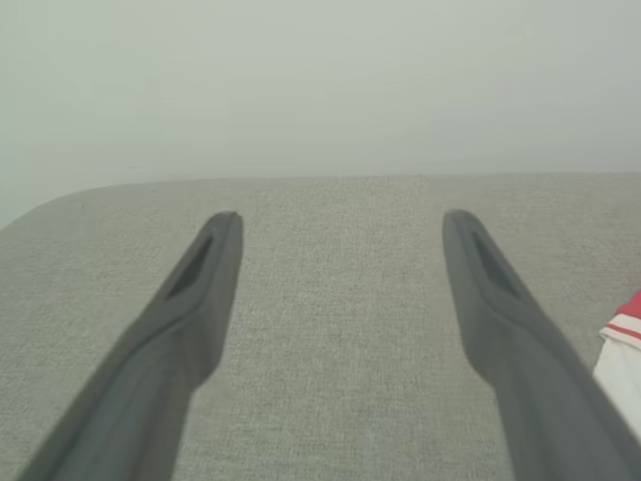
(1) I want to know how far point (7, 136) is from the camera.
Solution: 0.743 m
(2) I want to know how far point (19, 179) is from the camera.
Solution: 0.785 m
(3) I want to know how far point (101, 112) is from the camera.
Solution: 0.701 m
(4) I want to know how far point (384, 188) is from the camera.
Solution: 0.455 m
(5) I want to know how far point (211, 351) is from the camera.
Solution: 0.086 m
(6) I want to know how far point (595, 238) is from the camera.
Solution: 0.349 m
